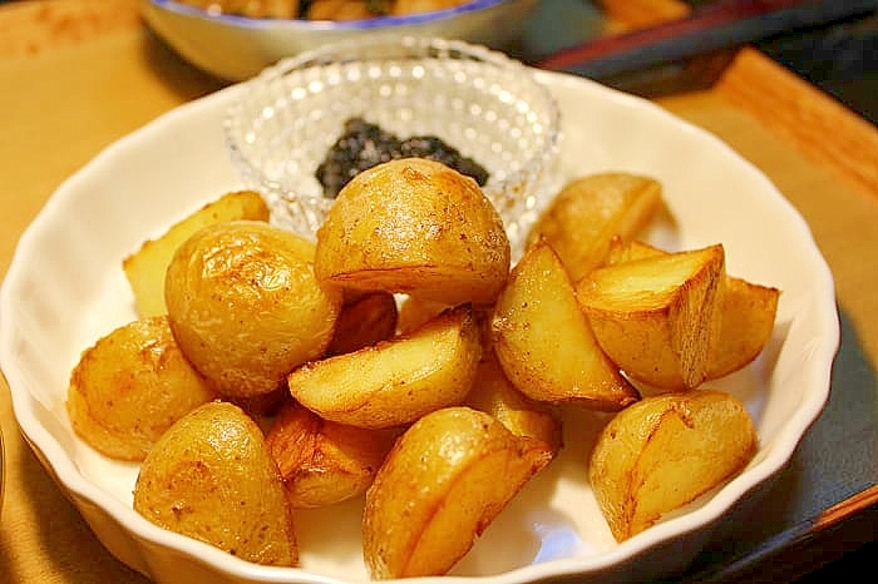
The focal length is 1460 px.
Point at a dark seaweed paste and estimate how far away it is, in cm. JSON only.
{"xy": [381, 149], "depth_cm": 35.2}
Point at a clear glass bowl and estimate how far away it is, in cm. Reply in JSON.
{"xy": [400, 108], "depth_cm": 39.4}
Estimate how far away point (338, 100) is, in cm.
38.9
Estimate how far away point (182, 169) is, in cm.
37.1
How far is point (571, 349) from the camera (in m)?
0.286
